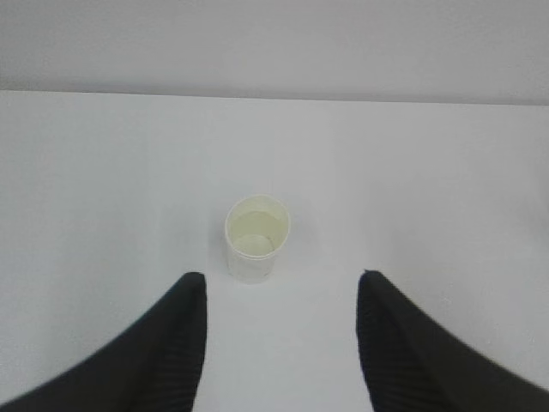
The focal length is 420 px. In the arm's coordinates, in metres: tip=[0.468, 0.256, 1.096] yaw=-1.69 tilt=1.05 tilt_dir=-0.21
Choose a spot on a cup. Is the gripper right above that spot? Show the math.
Cup: pixel (256, 239)
Where the gripper would land: below the image
Gap right in the image ~ 0.026 m
Gap up in the image ~ 0.217 m
Image right, in the arm's axes = (cos(yaw), sin(yaw)) = (cos(-1.69), sin(-1.69)) = (-0.119, -0.993)
Image up, in the arm's axes = (-sin(yaw), cos(yaw)) = (0.993, -0.119)
Move = gap right * image right + gap up * image up = 0.026 * (-0.119, -0.993) + 0.217 * (0.993, -0.119) = (0.212, -0.052) m
Target = tip + move = (0.468, 0.256) + (0.212, -0.052) = (0.680, 0.204) m
Distance to move = sqrt(0.212**2 + (-0.052)**2) = 0.218 m
Lined up (within 0.02 m)? 0.218 >= 0.02, so no
